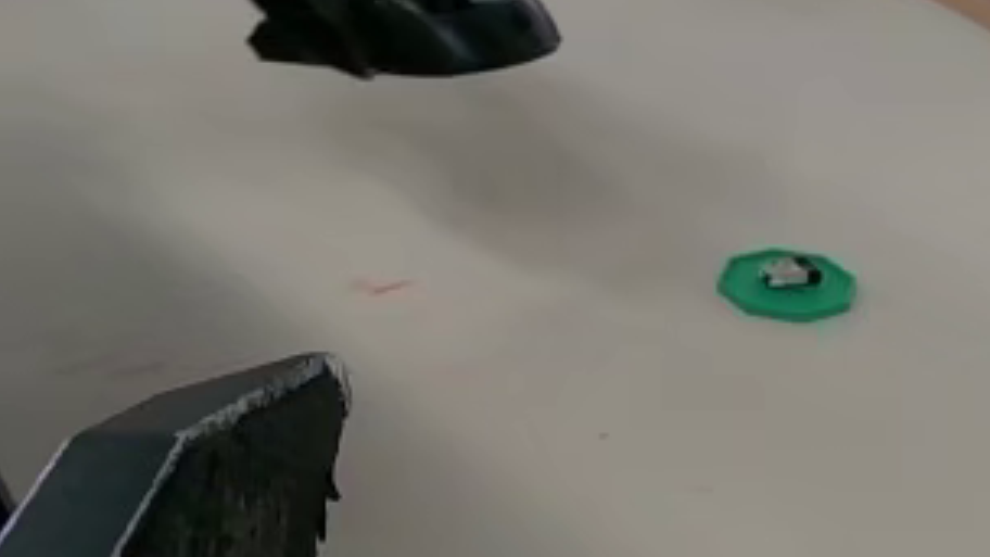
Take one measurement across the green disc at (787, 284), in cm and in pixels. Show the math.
Real size ≈ 4.6 cm
Opposite edges: (722, 276), (854, 294)
Size in pixels = √((854 - 722)² + (294 - 276)²) = 133 px
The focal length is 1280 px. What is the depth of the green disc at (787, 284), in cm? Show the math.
Distance from the camera = focal length × real size / size in pixels = 1280 × 4.6 / 133 = 44.3 cm
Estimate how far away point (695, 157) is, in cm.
54.3
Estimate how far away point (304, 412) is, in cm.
8.8
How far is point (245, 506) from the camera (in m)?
0.080
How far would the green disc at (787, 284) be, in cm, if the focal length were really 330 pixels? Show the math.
Distance from the camera = focal length × real size / size in pixels = 330 × 4.6 / 133 = 11.4 cm
